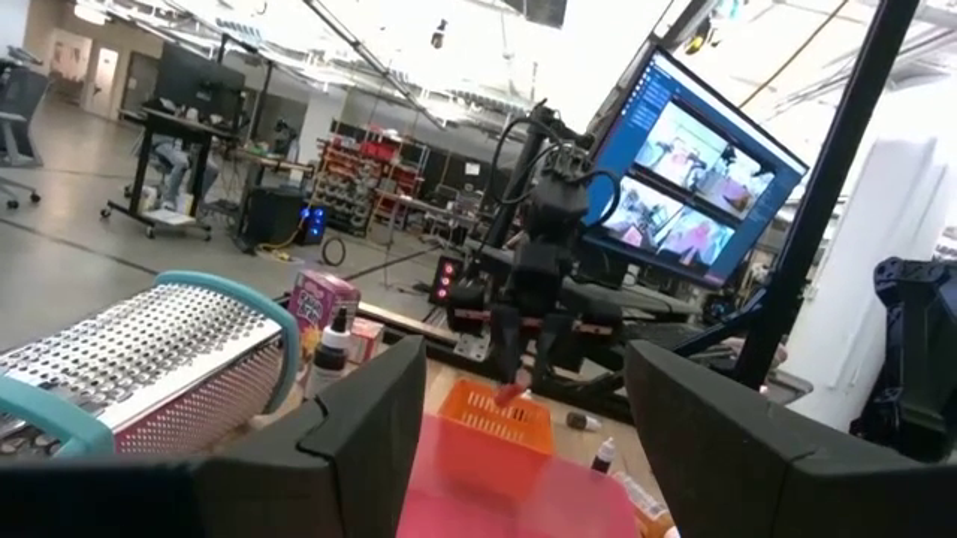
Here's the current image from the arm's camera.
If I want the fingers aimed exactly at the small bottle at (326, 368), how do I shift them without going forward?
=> Left by 16 centimetres, down by 19 centimetres
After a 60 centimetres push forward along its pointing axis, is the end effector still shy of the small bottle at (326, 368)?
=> Nope
